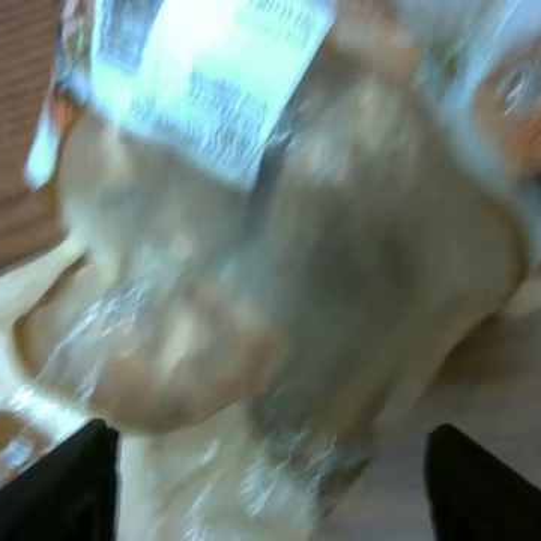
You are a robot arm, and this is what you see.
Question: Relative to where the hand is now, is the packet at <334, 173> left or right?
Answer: right

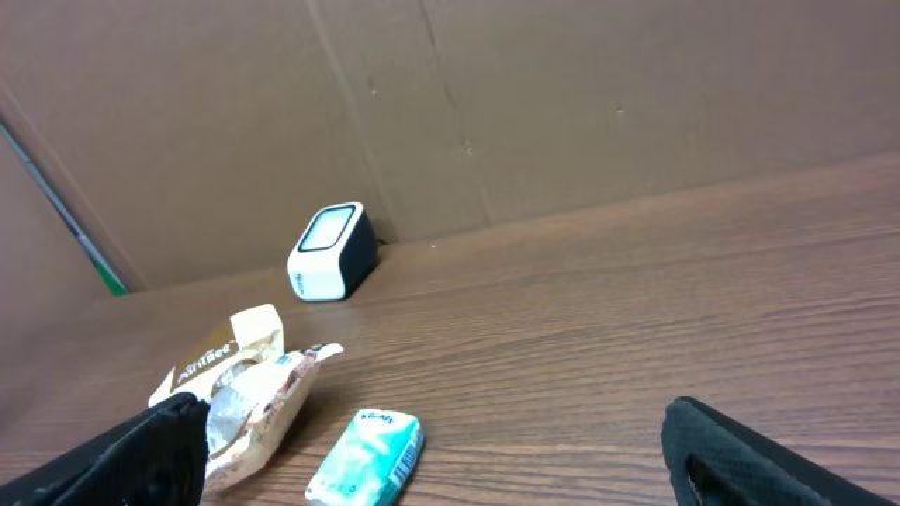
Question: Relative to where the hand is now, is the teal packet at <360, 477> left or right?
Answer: left

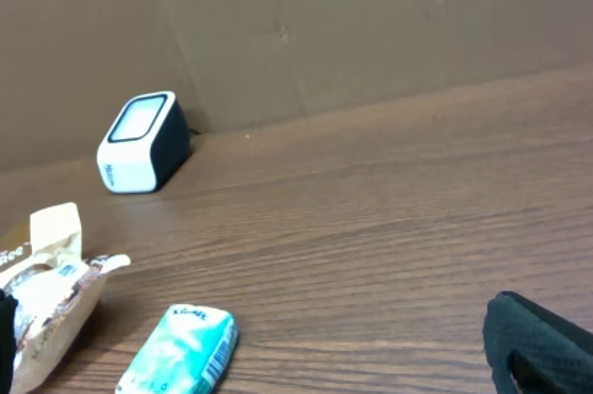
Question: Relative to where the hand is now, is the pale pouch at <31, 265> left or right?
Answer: left

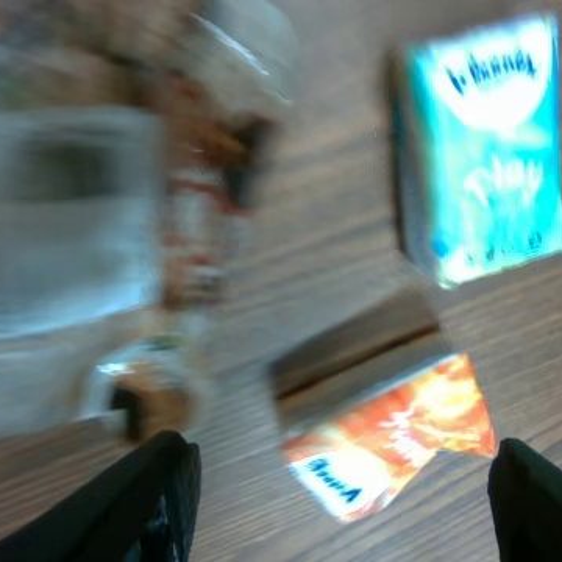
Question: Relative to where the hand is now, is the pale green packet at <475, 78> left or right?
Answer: right

